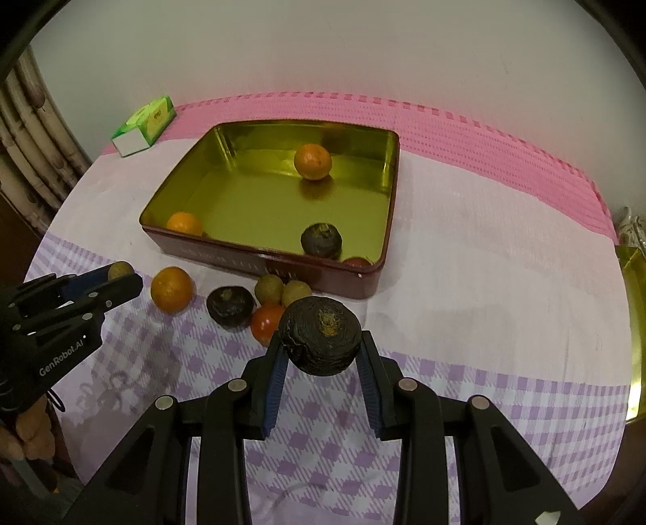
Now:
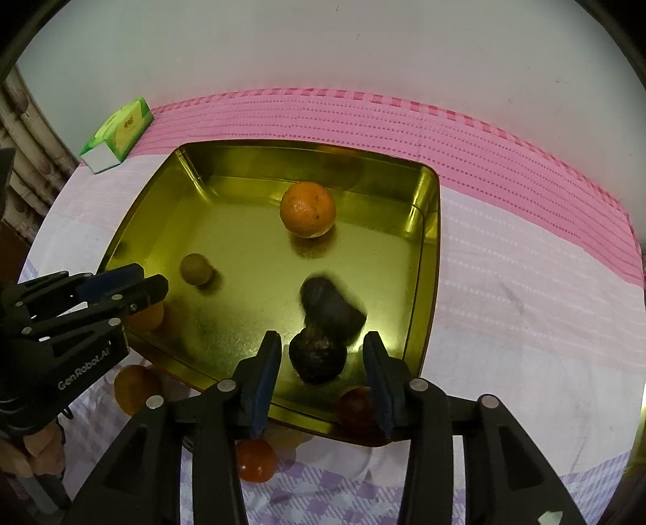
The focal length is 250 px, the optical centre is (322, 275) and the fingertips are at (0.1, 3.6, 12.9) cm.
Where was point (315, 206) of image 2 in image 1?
[318, 156]
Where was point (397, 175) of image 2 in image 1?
[373, 141]
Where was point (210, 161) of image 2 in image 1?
[237, 139]
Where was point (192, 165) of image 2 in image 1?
[224, 140]
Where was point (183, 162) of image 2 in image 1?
[218, 137]
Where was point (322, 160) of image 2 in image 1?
[321, 136]
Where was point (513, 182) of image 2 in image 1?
[470, 151]
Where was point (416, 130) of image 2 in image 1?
[391, 119]
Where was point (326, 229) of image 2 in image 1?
[325, 174]
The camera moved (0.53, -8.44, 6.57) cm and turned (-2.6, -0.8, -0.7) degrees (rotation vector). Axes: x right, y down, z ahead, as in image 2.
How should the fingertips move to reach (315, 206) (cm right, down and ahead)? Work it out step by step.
Same point in image 1: (318, 156)
Lens distortion: too large to triangulate
Estimated depth ≈ 16.3 cm
Right of the camera = (x − centre x) × depth ÷ focal length = (315 − 322) × 16.3 ÷ 250 = -0.5 cm
Down from the camera = (y − centre y) × depth ÷ focal length = (206 − 275) × 16.3 ÷ 250 = -4.5 cm
Offset = (right, down, depth) − fingertips = (-0.5, -4.5, 16.3) − (0.1, 3.6, 12.9) = (-0.6, -8.1, 3.4) cm
Would closing now pinch that exact spot? no
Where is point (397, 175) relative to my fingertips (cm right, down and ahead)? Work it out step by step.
Same point in image 1: (373, 141)
Lens distortion: too large to triangulate
Estimated depth ≈ 16.6 cm
Right of the camera ≈ 5.5 cm
Down from the camera ≈ -7.4 cm
Offset = (right, down, depth) − fingertips = (5.5, -7.4, 16.6) − (0.1, 3.6, 12.9) = (5.4, -11.0, 3.7) cm
Would closing now pinch that exact spot? no
